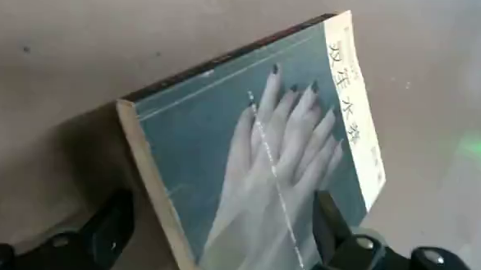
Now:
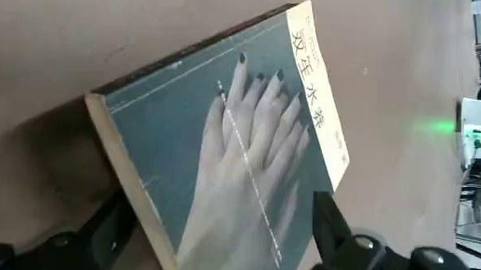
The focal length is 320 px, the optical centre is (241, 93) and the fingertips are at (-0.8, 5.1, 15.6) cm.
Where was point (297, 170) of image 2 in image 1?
[328, 186]
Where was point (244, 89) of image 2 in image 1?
[276, 100]
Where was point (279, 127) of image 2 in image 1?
[311, 141]
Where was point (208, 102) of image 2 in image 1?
[238, 113]
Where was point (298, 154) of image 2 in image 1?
[330, 170]
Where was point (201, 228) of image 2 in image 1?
[224, 238]
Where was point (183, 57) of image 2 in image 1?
[215, 65]
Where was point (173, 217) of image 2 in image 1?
[195, 225]
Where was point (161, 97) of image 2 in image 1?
[191, 105]
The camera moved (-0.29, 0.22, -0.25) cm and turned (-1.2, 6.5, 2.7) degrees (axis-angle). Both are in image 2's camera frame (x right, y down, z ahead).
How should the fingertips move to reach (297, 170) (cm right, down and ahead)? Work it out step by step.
Match in image 1: (328, 186)
Lens distortion: small
Corrected for the turn = (328, 186) rotated by (1.2, -6.5, -2.7) degrees = (294, 173)
Disparity in x = 294 - 297 = -3 px, too small to triangulate
Depth by eye ~ 23.3 cm
Right of the camera = (x - centre x) * depth / focal length = (297 - 241) * 23.3 / 320 = 4.1 cm
Down from the camera = (y - centre y) * depth / focal length = (170 - 93) * 23.3 / 320 = 5.6 cm
From the fingertips = (right, down, depth) - fingertips = (4.1, 5.6, 23.3) - (-0.8, 5.1, 15.6) = (4.9, 0.5, 7.7) cm
Would the fingertips close on that exact spot? no
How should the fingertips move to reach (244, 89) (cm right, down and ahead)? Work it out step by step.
Match in image 1: (276, 100)
Lens distortion: small
Corrected for the turn = (276, 100) rotated by (1.2, -6.5, -2.7) degrees = (240, 92)
Disparity in x = 240 - 244 = -4 px, too small to triangulate
Depth by eye ~ 19.0 cm
Right of the camera = (x - centre x) * depth / focal length = (244 - 241) * 19.0 / 320 = 0.2 cm
Down from the camera = (y - centre y) * depth / focal length = (89 - 93) * 19.0 / 320 = -0.2 cm
From the fingertips = (right, down, depth) - fingertips = (0.2, -0.2, 19.0) - (-0.8, 5.1, 15.6) = (1.0, -5.3, 3.4) cm
Would the fingertips close on that exact spot? no
